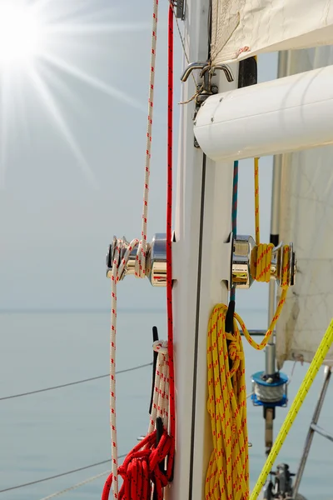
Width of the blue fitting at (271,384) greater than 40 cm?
Nope
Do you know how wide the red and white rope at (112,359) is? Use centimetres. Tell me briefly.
roughly 1 cm
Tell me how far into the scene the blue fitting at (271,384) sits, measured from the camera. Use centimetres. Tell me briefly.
Roughly 390 cm from the viewpoint.
